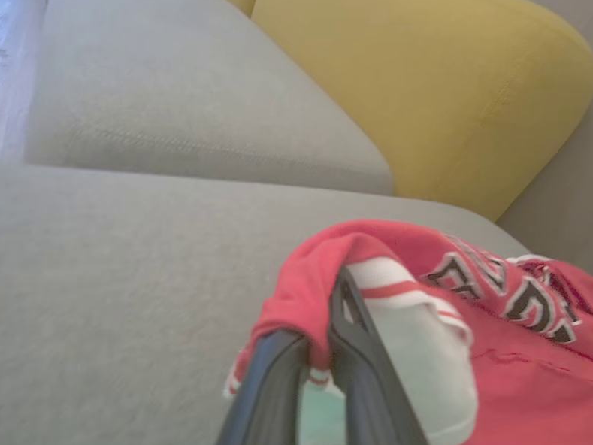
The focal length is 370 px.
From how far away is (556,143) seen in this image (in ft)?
2.316

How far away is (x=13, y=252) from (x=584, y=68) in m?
0.823

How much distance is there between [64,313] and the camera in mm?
179

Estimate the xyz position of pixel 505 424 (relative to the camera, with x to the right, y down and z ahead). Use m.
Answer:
(0.130, 0.125, 0.210)

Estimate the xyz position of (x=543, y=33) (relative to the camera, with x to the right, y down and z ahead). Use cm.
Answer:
(39.3, -30.2, 56.9)

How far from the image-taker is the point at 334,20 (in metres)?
0.959

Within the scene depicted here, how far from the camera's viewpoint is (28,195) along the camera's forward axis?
9.55 inches

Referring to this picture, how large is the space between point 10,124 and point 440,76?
3.208 ft

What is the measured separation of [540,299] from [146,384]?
239 millimetres

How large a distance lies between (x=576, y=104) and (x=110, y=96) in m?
0.767

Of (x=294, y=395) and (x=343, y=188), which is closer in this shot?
(x=294, y=395)

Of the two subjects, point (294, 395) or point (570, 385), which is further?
point (570, 385)

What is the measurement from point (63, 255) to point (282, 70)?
0.701 m

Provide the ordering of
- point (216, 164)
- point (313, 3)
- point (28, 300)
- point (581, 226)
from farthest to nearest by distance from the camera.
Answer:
point (313, 3), point (581, 226), point (216, 164), point (28, 300)

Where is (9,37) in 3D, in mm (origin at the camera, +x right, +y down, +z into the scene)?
(-959, -620, 1273)

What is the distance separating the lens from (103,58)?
20.52 inches

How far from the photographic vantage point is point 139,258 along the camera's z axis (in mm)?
226

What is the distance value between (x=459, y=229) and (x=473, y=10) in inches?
16.87

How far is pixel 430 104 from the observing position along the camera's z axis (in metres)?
0.683

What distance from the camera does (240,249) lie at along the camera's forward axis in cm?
26.7

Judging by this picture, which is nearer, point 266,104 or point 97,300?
point 97,300

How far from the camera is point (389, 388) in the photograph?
0.210 ft

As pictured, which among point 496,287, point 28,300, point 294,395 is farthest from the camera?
point 496,287
